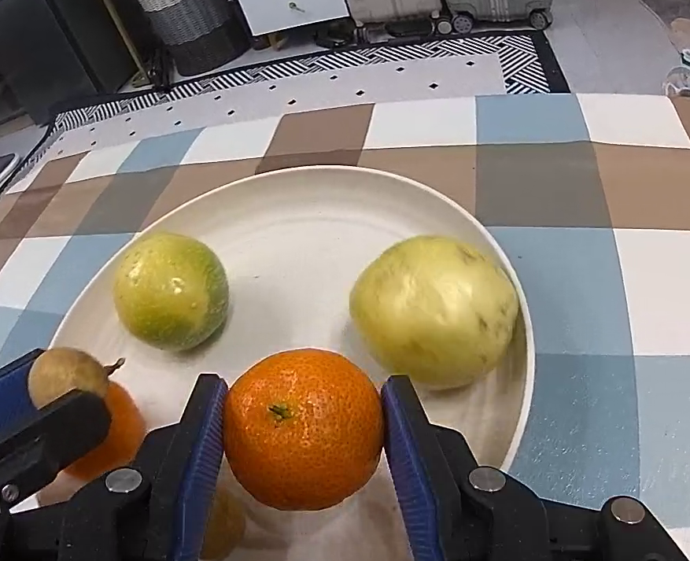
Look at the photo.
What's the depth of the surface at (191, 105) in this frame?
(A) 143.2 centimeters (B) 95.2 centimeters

(A)

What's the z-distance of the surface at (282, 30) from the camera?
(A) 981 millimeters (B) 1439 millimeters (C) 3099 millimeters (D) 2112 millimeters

(B)

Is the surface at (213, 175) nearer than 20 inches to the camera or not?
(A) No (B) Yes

(B)

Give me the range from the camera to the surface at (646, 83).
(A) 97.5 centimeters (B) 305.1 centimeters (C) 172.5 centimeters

(A)

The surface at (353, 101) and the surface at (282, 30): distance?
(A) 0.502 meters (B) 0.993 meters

(A)

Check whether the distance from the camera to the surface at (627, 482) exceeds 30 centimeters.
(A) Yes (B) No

(B)

